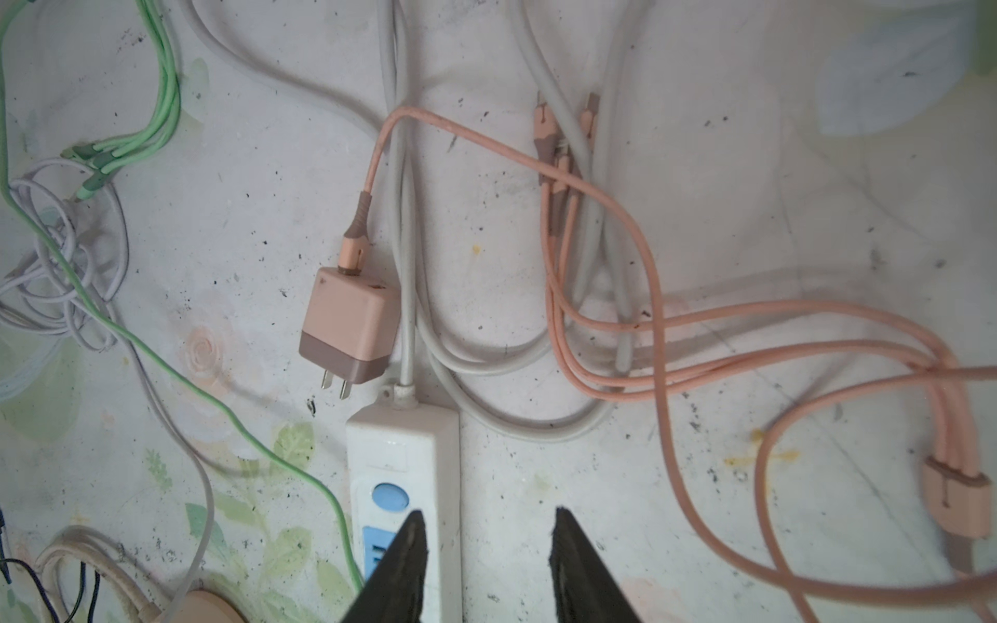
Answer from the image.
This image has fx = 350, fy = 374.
Question: How wide is the plug at pixel (354, 308), so I know how far to open the claw? I need it in cm.
Answer: 4.5

Question: Measure how far the white power strip at pixel (403, 446) and the plug at pixel (354, 308) are from each other. I need it in cm.
Answer: 6.5

